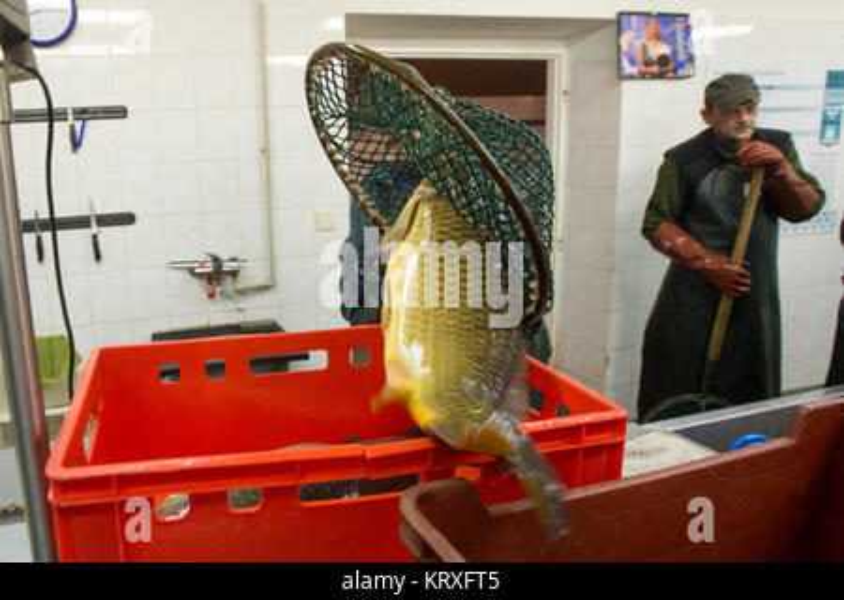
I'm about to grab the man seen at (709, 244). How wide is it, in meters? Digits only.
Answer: 0.41
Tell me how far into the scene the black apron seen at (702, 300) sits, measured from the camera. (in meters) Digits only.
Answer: 2.96
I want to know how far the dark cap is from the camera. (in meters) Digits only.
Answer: 2.79
